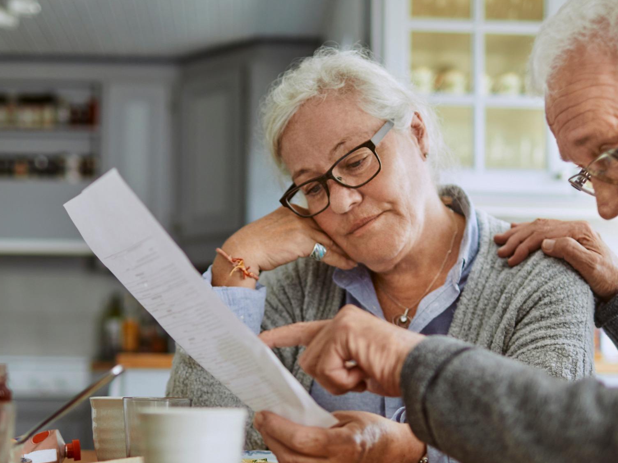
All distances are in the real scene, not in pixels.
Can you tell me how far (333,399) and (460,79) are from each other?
6.53 ft

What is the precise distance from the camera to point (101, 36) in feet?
14.6

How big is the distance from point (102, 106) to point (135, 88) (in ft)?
0.67

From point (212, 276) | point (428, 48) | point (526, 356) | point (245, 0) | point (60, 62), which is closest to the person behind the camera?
point (526, 356)

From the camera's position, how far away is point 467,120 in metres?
3.14

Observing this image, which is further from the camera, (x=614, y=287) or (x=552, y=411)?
(x=614, y=287)

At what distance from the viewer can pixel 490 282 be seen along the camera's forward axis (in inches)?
53.1

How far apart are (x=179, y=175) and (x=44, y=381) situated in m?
1.29

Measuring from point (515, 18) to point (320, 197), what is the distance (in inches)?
77.3

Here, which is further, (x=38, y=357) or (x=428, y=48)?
(x=38, y=357)

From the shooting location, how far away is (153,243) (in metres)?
0.72

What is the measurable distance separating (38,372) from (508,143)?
111 inches

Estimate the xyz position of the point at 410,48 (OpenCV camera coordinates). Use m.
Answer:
(0.36, -0.64, 3.10)

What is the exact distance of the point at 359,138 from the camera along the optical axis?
4.73 ft

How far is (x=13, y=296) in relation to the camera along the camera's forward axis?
5.01 metres

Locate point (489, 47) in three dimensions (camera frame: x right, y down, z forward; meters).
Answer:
(0.65, -0.66, 3.16)

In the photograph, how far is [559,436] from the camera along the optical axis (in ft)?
2.02

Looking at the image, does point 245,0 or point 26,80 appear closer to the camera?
point 245,0

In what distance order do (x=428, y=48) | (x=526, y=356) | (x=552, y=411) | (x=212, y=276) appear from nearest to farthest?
(x=552, y=411)
(x=526, y=356)
(x=212, y=276)
(x=428, y=48)

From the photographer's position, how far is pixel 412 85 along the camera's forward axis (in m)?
1.60

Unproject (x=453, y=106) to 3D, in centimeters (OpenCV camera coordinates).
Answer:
(51, -45, 314)

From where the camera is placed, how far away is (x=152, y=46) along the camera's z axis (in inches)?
180

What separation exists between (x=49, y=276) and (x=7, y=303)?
28 cm
